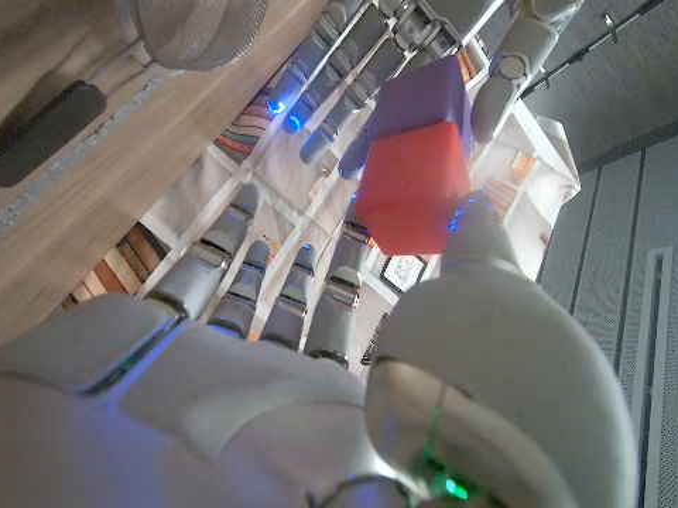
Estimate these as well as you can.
Checking: how far is the spot at pixel column 329, row 223 from my camera right now (metres)? A rough figure will do.
About 0.6 metres

Checking: how far is the spot at pixel column 643, row 323 from my camera right now (metres)? A rough figure will do.
About 1.4 metres

Checking: how far is the spot at pixel column 582, row 48 from my camera right now (metres)? A rough figure will do.
About 1.6 metres

Checking: how far is the spot at pixel column 637, row 126 from my camera right now (metres)? A rough figure will do.
About 1.8 metres

Checking: how far is the spot at pixel column 622, row 306 from my camera right now (metres)? A rough figure will do.
About 1.5 metres

Checking: how far is the spot at pixel column 653, row 249 from my camera right now (metres)? A rough figure will do.
About 1.5 metres

